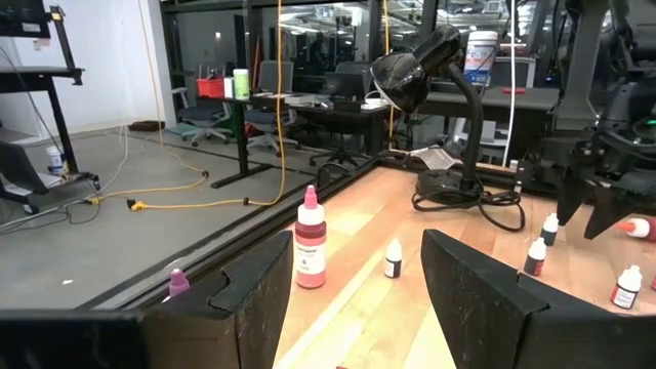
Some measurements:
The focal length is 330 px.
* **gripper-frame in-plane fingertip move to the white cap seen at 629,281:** 31.1 centimeters to the right; 16.0 centimeters down
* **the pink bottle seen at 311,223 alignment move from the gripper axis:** 3.2 centimeters to the left; 10.2 centimeters down
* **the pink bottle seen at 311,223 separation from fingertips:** 24.8 centimeters
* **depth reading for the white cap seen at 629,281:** 35.4 centimeters
